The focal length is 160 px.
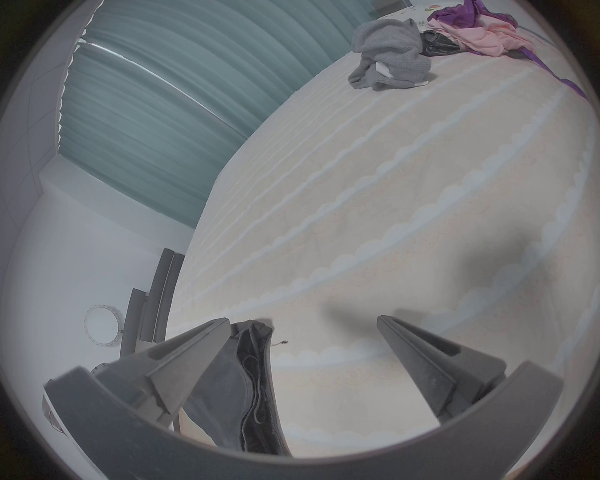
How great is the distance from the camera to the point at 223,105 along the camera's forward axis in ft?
3.39

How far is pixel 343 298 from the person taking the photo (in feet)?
0.45

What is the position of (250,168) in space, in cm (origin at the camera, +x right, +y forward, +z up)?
(-17.2, 52.5, 25.0)

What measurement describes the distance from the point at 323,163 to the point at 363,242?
0.15 m

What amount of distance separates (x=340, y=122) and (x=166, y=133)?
1.77 meters

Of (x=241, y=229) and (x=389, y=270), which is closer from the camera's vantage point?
(x=389, y=270)

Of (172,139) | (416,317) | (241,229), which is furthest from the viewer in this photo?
(172,139)

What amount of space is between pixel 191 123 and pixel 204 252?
4.600 ft

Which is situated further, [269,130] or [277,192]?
[269,130]

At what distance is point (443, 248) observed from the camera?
9.5 centimetres

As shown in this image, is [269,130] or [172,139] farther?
[172,139]

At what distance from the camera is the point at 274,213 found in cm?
27.5

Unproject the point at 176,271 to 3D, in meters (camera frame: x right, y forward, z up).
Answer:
(-1.629, 1.808, -0.405)

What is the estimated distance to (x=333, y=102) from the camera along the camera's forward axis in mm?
327

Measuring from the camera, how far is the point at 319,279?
0.525 feet

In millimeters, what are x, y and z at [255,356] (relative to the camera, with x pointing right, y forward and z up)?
(-50, 156, -130)

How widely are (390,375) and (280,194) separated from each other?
290 mm

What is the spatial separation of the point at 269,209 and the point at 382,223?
0.21 metres

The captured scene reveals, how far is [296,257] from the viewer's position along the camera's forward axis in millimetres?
195

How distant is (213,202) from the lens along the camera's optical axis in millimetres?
776

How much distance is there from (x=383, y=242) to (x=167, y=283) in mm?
2389

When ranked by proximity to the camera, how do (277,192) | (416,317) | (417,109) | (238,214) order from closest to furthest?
(416,317), (417,109), (277,192), (238,214)

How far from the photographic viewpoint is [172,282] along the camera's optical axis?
171.2cm
